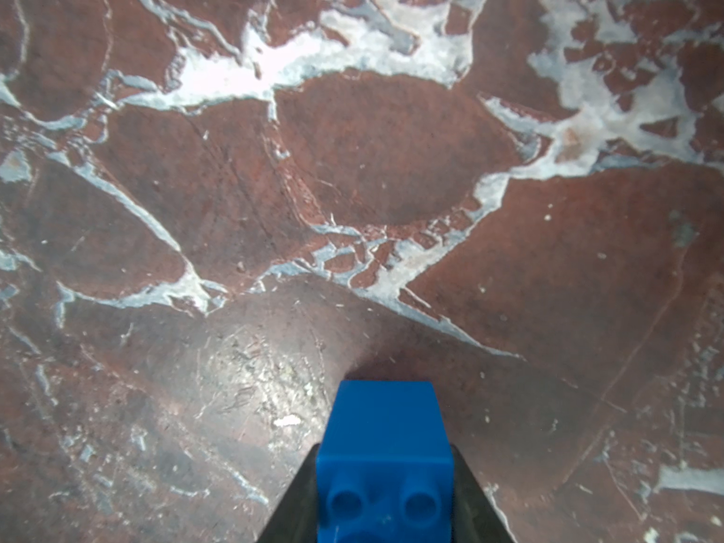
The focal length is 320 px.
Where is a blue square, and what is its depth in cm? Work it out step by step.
Pixel: (384, 456)
Edges: (316, 473), (453, 473)
Size in pixels = 453 − 316 = 137 px
Physical size ≈ 3.2 cm
Distance = focal length × physical size ÷ size in pixels = 320 × 3.2 ÷ 137 = 7.5 cm
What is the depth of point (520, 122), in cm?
9.8
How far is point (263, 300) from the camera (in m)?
0.111
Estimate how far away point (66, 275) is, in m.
0.115
